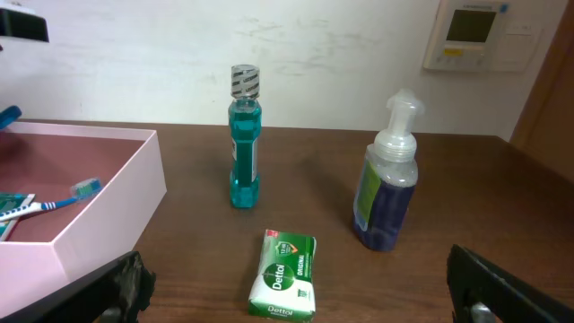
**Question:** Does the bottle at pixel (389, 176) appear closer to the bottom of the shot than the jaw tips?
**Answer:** no

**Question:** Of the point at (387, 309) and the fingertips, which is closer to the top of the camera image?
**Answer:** the fingertips

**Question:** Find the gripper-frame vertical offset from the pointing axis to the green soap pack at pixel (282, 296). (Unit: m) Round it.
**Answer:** down: 0.13m

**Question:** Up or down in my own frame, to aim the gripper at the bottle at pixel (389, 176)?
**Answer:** down

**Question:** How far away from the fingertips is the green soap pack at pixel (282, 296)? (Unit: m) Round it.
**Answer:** 0.17m

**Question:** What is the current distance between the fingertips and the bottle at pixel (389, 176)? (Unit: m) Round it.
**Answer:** 0.23m

